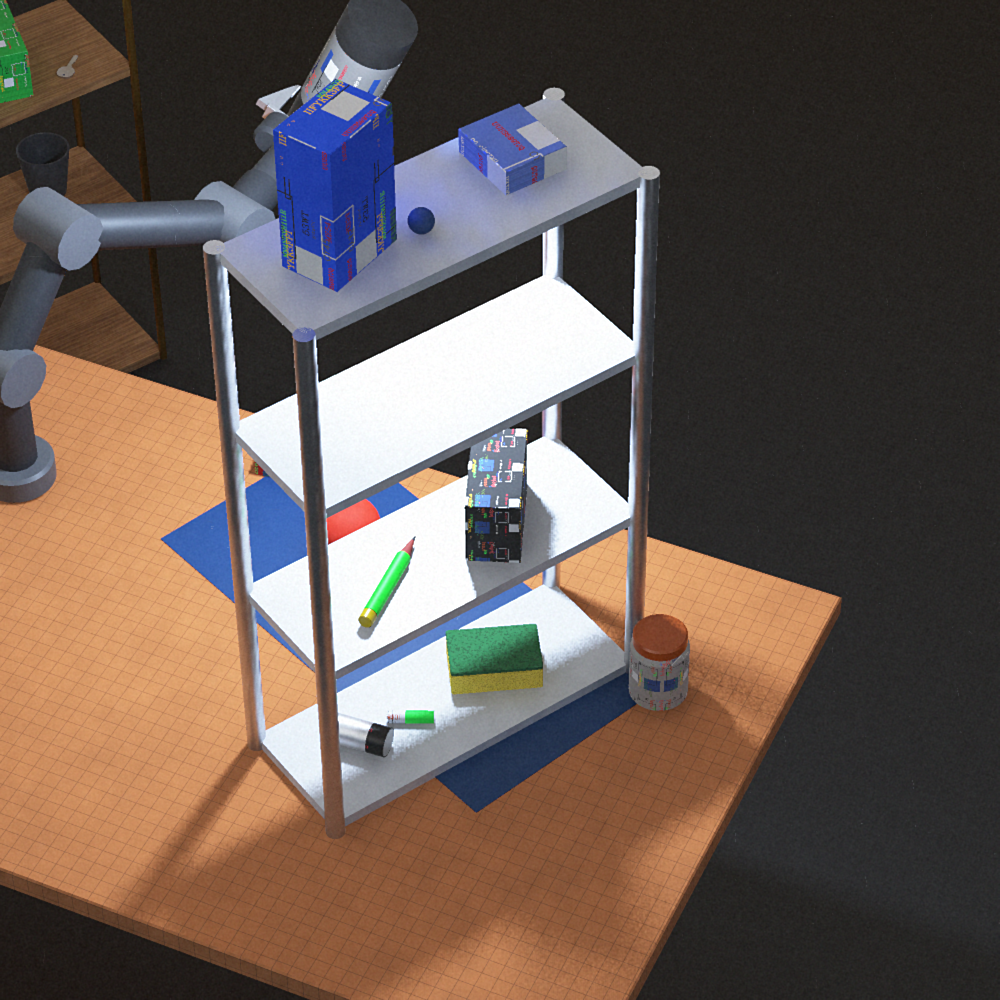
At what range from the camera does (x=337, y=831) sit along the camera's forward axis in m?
3.450

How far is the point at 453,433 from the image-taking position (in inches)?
126.68

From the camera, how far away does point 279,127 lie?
293.8cm

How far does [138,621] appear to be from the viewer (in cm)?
368.4

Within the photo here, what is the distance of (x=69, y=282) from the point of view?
504.0cm

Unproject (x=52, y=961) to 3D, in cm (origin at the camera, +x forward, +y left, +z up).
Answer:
(411.4, 55.5, -57.3)

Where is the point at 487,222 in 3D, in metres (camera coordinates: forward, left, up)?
(3.092, 0.012, 0.259)

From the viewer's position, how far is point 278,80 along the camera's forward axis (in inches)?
212.51

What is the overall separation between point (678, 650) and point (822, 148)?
1910 mm

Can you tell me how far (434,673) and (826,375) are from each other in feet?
4.709

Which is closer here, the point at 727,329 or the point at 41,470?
the point at 41,470

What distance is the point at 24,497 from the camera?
3811 millimetres

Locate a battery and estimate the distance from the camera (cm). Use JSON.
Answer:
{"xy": [411, 716], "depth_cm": 354.5}

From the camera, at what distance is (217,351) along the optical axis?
314.7 centimetres

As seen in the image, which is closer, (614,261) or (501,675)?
(501,675)

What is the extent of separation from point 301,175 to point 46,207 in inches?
30.77

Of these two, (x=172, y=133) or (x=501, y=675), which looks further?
(x=172, y=133)

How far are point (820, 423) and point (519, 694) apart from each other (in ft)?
4.389
